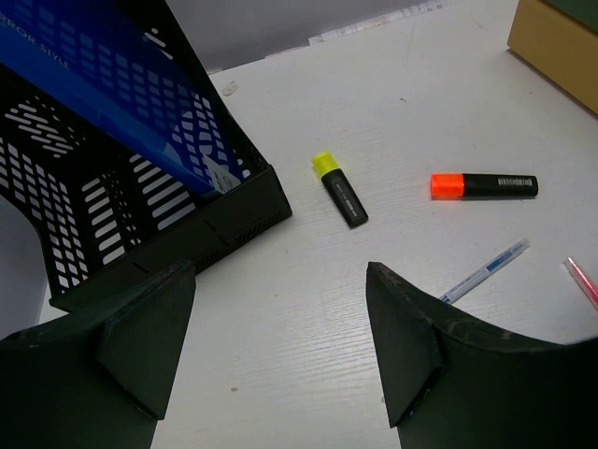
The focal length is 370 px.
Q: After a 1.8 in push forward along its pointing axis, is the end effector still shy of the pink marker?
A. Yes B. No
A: A
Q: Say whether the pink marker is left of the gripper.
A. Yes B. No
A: B
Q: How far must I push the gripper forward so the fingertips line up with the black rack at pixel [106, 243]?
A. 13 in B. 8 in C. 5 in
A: B
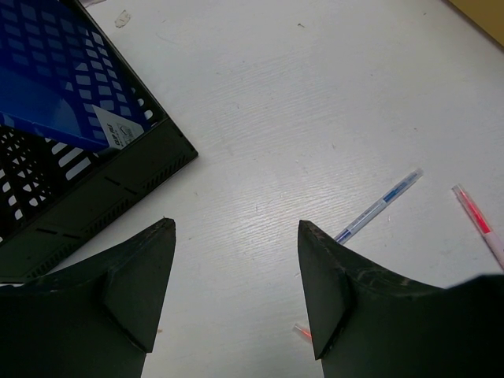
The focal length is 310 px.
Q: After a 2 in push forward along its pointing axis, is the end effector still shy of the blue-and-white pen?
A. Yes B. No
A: A
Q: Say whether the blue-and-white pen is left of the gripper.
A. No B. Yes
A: A
